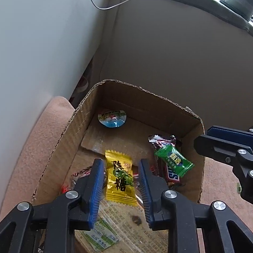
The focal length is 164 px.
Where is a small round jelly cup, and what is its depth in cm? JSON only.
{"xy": [112, 118], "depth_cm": 23.4}
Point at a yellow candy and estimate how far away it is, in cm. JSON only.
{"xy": [119, 176], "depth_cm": 11.5}
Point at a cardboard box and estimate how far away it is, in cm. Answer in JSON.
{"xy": [190, 118], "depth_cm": 22.9}
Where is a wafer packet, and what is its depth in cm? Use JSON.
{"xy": [124, 242], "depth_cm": 12.3}
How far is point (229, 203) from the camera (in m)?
0.227
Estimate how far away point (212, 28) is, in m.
0.428
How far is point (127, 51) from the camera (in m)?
0.595
